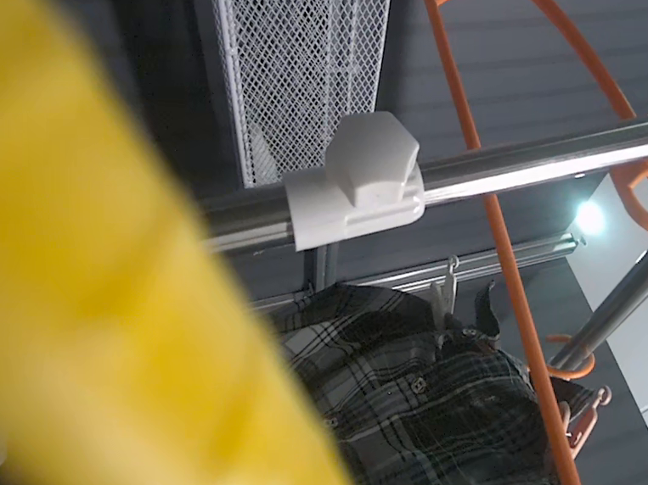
Question: Give me the range from the camera to pixel [197, 115]. Measure in inches. Leave out the unit.
Answer: 24

Question: Can you estimate how far pixel [583, 235] is from pixel [639, 453] (inches)? Leave out the unit.
Answer: 14

Question: What's farther from the viewpoint: pixel [386, 77] or pixel [639, 453]?
Answer: pixel [639, 453]

Question: What's the z-distance of pixel [554, 256] from the camera (inches)? Leave out the unit.
Answer: 41

Question: Depth reading at pixel [195, 118] (inches)? Leave out the unit.
Answer: 24

